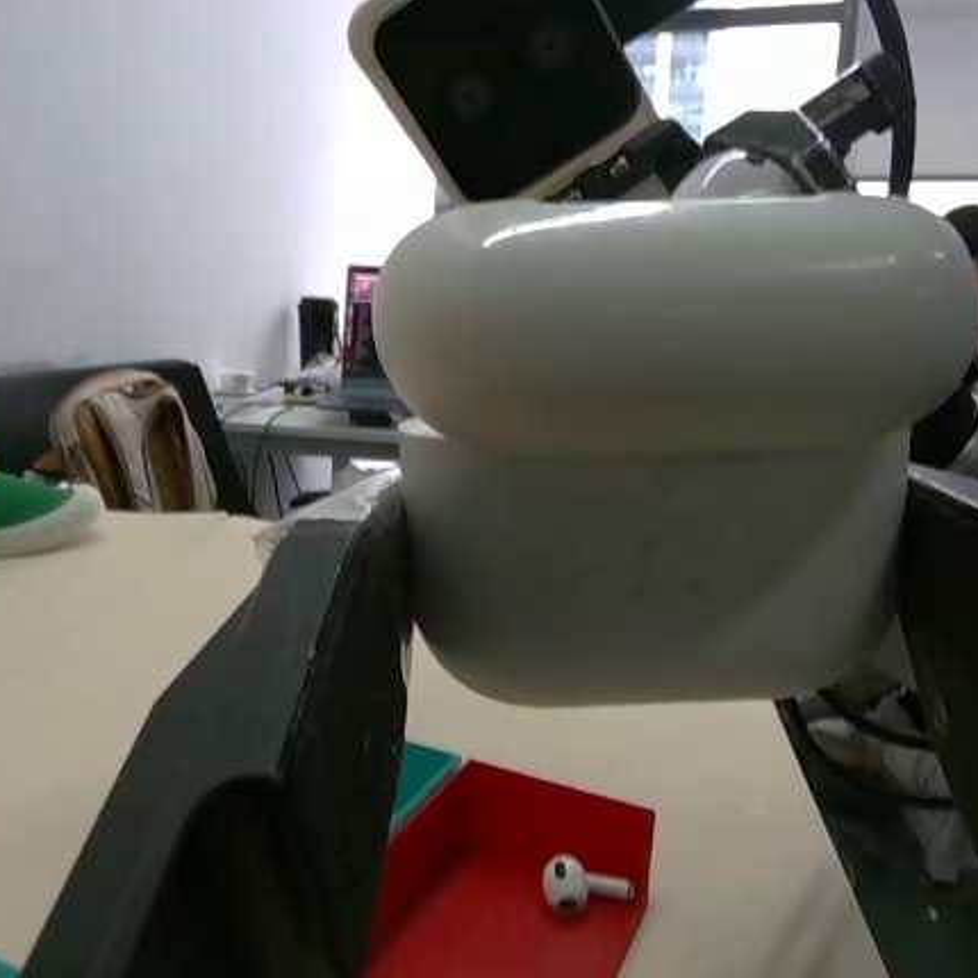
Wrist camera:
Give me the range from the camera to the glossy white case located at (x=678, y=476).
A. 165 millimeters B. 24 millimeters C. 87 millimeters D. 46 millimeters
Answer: C
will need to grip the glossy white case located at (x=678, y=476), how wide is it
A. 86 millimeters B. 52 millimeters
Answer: B
